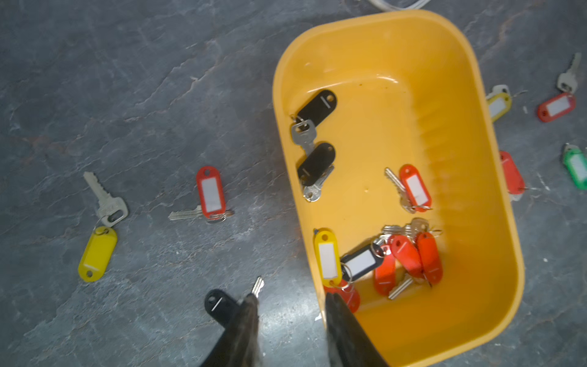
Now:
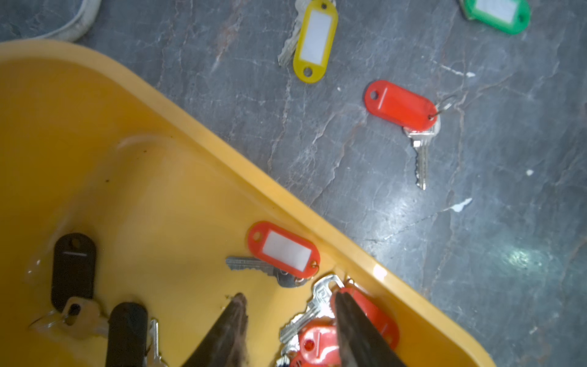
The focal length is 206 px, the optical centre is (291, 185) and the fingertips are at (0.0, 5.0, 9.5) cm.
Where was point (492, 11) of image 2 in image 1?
[576, 168]
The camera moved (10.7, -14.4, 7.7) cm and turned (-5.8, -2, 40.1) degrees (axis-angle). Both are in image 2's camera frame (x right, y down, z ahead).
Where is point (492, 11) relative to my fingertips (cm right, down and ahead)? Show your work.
Same point in image 1: (576, 168)
Lens distortion: small, but non-square pixels can throw off triangulation
Estimated depth ≈ 13.8 cm
Right of the camera ≈ 13.6 cm
Down from the camera ≈ -11.0 cm
Offset = (right, down, depth) - fingertips = (13.6, -11.0, 13.8) - (0.0, 5.0, 9.5) = (13.6, -16.0, 4.3) cm
Between the fingers? no
